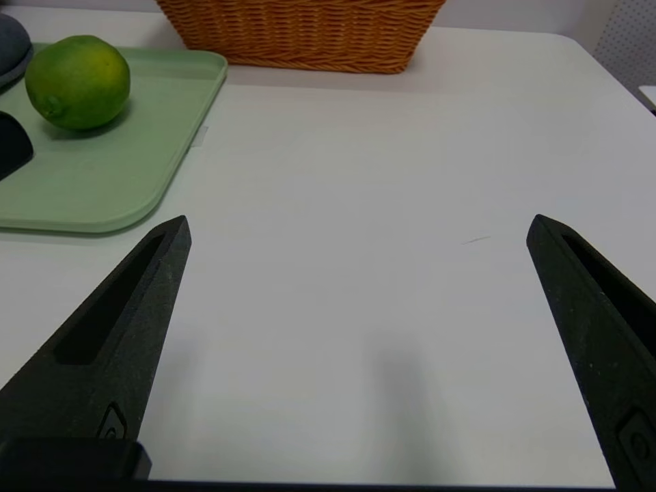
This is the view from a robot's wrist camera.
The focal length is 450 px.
- is the green citrus fruit at pixel 76,81 thinner than 30 mm across
(Y/N)
- N
